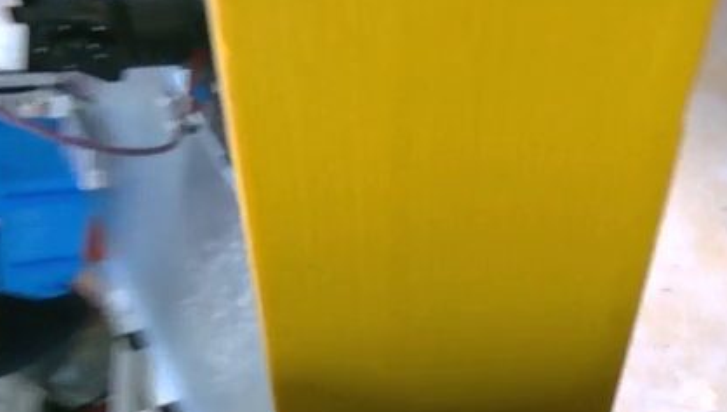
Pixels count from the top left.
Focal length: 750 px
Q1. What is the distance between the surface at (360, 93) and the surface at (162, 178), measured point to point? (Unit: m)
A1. 0.813 m.

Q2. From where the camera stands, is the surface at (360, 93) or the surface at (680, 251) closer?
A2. The surface at (360, 93).

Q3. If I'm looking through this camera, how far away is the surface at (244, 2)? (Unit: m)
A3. 0.046 m.

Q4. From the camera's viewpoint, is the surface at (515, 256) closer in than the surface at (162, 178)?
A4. Yes.

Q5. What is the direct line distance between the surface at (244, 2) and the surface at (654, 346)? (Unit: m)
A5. 0.332 m.

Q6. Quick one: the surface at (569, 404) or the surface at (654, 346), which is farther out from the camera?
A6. The surface at (654, 346).

